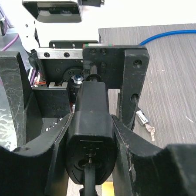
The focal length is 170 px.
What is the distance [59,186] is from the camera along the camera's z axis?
9.0 cm

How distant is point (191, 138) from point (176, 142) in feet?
0.14

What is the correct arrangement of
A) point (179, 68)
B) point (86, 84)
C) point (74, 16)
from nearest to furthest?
point (86, 84), point (74, 16), point (179, 68)

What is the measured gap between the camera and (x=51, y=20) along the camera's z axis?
0.497ft

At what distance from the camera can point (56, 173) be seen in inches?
3.19

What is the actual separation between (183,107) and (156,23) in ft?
1.34

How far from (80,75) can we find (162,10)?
0.69m

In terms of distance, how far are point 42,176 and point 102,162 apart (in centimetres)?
3.4

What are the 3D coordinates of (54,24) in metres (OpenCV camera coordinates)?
(-0.040, -0.067, 0.154)

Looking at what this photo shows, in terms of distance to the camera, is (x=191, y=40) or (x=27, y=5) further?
(x=191, y=40)

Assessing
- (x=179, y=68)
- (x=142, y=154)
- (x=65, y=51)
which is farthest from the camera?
(x=179, y=68)

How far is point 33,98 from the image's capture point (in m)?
0.18

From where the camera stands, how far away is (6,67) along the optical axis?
0.15 meters

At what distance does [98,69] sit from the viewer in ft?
0.56

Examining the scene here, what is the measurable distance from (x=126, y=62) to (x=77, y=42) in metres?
0.05

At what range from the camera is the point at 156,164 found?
46 mm

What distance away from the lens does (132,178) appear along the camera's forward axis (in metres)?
0.06

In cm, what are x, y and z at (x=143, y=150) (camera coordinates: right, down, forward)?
(1.9, 2.2, 7.2)

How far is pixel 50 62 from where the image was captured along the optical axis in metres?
0.19

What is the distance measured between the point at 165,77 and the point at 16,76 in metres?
0.51

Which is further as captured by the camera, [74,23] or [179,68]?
[179,68]

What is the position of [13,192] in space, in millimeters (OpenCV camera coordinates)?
(-23, 26, 46)

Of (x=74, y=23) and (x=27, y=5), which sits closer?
(x=27, y=5)
